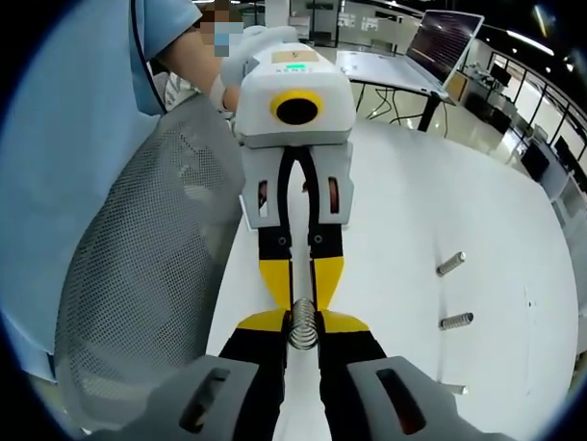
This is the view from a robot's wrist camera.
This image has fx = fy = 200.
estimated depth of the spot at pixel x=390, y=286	23 cm
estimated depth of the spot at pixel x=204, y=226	26 cm
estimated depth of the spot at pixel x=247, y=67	10 cm
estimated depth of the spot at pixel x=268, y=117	11 cm
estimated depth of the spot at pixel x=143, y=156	18 cm
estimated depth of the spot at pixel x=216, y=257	28 cm
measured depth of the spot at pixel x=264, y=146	14 cm
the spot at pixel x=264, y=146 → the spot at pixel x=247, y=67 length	6 cm
